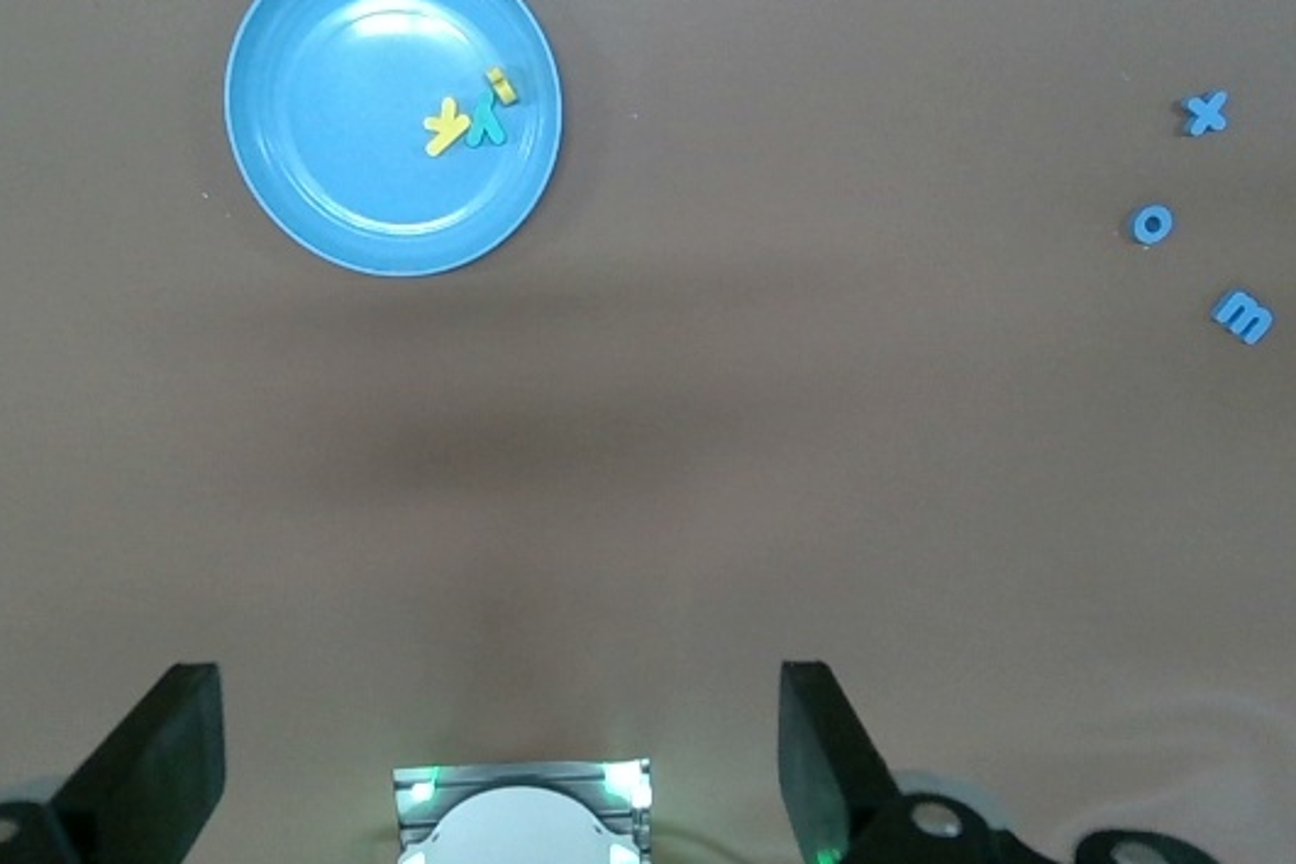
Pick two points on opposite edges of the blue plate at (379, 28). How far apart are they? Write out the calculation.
Actual size: about 19.8 cm
Opposite edges: (225, 104), (560, 104)
Size in pixels = 560 - 225 = 335 px
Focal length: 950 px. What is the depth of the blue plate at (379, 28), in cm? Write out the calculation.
Depth = focal length * actual size / size in pixels = 950 * 19.8 / 335 = 56.1 cm
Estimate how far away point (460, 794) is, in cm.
72.0
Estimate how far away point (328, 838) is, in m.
0.73
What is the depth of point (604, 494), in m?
0.66
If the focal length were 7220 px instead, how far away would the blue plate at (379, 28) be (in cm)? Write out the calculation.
Depth = focal length * actual size / size in pixels = 7220 * 19.8 / 335 = 426.7 cm
